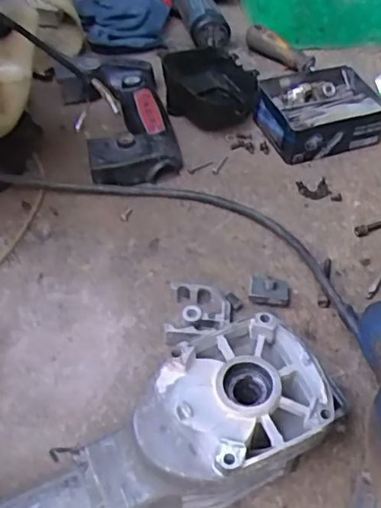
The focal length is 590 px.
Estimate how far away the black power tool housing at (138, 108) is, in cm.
67.2
